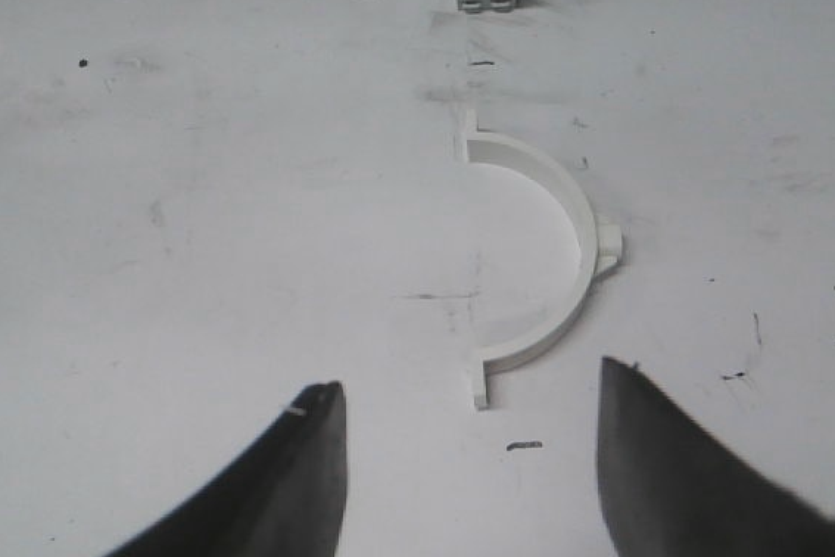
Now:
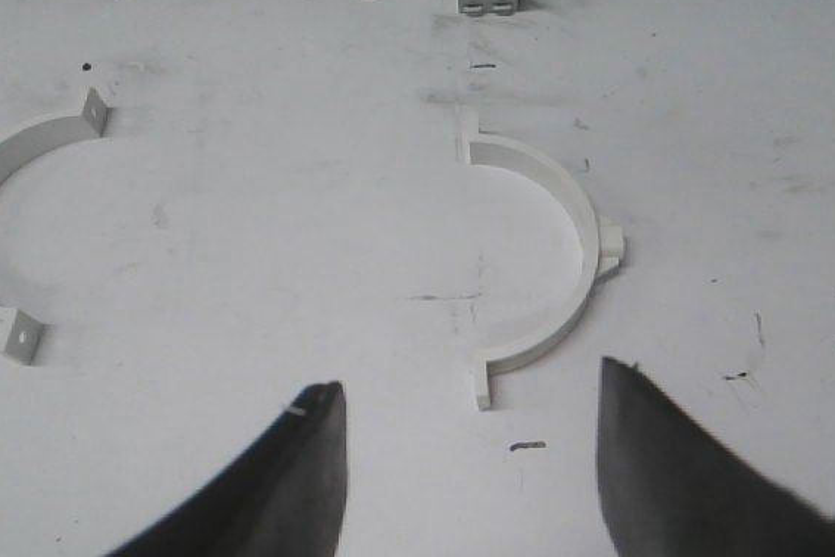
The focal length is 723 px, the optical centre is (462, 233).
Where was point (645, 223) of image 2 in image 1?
[643, 222]
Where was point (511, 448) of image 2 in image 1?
[508, 448]
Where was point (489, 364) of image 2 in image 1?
[486, 364]
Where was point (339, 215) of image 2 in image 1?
[336, 214]
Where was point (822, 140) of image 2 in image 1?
[821, 139]
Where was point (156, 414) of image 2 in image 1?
[153, 413]
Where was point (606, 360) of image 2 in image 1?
[605, 360]
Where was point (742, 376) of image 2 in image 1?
[740, 376]
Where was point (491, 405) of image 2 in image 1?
[488, 405]
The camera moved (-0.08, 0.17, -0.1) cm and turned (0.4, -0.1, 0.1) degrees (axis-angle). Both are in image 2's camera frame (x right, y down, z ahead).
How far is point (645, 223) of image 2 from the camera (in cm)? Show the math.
In image 1: (643, 222)
Lens distortion: small
Corrected for the turn = (643, 222) rotated by (-0.4, 0.1, -0.1) degrees = (644, 227)
Disparity in y = 227 - 223 = 4 px, too small to triangulate
Estimated depth ≈ 36.6 cm
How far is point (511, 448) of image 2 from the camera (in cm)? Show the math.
In image 1: (508, 448)
Lens distortion: small
Corrected for the turn = (508, 448) rotated by (-0.4, 0.1, -0.1) degrees = (510, 453)
Disparity in y = 453 - 448 = 5 px, too small to triangulate
Estimated depth ≈ 31.6 cm
